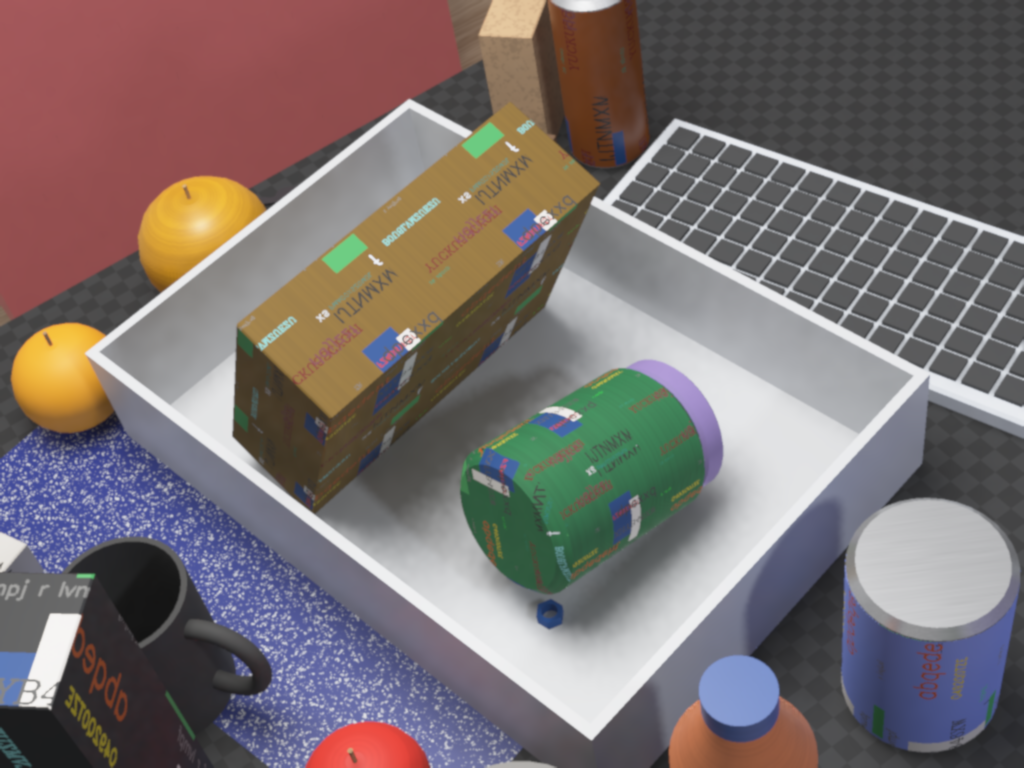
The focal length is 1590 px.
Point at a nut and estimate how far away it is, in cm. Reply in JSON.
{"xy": [546, 608], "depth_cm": 82.6}
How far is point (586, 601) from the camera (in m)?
0.829
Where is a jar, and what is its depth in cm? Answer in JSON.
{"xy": [590, 474], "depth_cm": 77.0}
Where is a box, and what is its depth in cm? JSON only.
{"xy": [523, 61], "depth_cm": 100.1}
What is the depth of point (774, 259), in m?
0.951
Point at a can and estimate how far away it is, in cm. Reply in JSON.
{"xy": [927, 623], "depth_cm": 67.3}
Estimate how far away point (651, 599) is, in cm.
82.4
